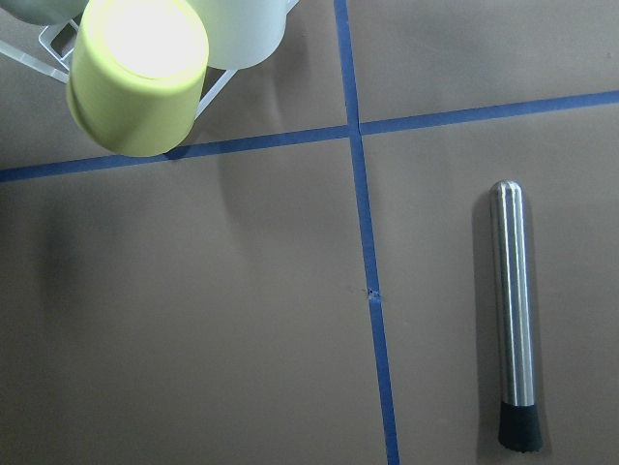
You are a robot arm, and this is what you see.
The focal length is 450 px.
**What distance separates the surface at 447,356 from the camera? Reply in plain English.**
Close to 14.4 in.

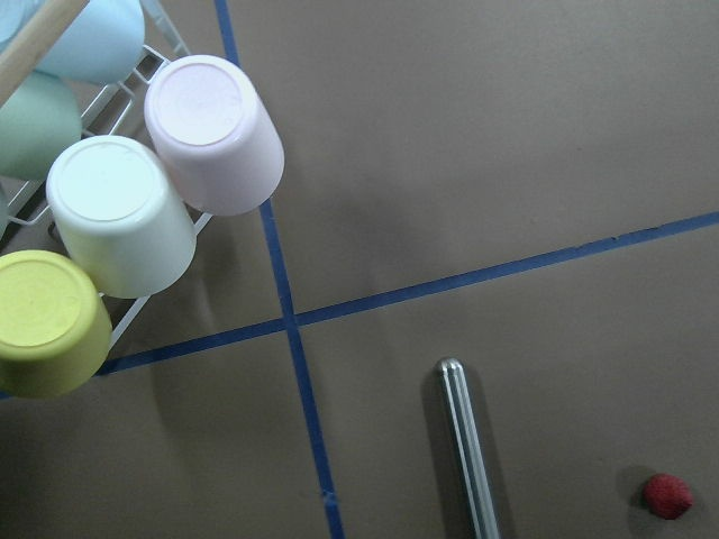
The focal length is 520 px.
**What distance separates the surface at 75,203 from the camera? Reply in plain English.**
Close to 10.3 in.

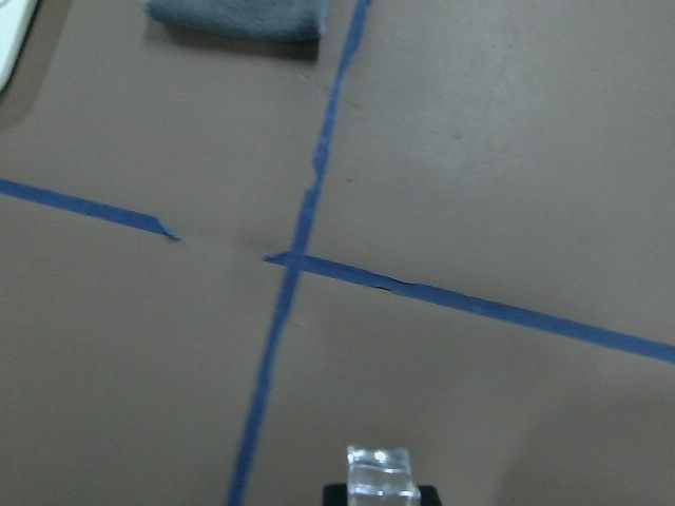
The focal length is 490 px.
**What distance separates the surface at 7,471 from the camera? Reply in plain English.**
Close to 11.3 in.

